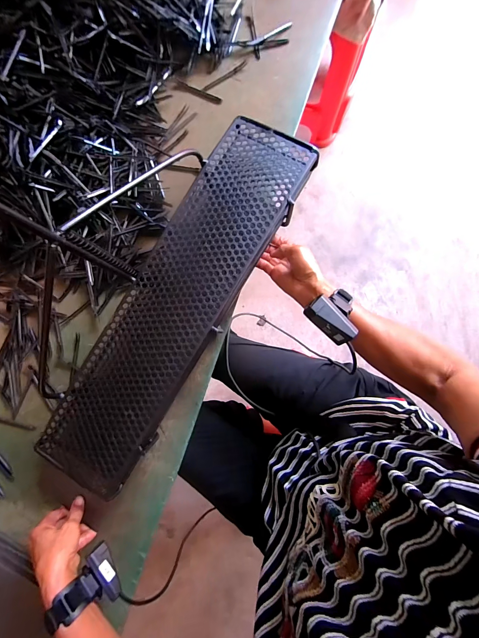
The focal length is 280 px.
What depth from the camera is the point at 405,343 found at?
1.167ft

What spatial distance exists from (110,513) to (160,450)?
12.8 centimetres

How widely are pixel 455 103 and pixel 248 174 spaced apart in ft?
3.770

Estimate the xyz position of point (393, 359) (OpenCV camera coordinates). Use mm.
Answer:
(200, 53, 362)

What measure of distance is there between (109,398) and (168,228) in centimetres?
27.1

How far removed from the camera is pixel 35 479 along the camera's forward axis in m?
0.468

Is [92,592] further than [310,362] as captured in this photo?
No

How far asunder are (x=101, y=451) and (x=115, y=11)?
2.196ft

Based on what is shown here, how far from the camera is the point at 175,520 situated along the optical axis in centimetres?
101.4

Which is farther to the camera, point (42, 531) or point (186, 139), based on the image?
point (186, 139)

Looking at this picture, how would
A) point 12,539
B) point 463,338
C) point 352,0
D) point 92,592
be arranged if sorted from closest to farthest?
point 92,592 → point 12,539 → point 352,0 → point 463,338

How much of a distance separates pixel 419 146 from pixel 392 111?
0.650 feet

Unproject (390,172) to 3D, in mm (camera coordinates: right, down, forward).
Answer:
(588, -571, 1099)

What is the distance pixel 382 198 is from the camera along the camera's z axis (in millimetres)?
1055

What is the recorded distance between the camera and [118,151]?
1.634 feet

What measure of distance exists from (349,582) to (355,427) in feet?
0.714

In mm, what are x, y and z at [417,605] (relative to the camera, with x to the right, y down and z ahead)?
(106, 171, 163)

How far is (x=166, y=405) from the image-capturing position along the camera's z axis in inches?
16.13

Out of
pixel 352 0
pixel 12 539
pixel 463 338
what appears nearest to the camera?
pixel 12 539

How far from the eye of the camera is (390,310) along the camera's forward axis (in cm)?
100.3

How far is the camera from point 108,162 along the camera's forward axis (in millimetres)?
493

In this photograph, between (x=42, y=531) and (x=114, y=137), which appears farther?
(x=114, y=137)

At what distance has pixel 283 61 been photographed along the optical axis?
514mm
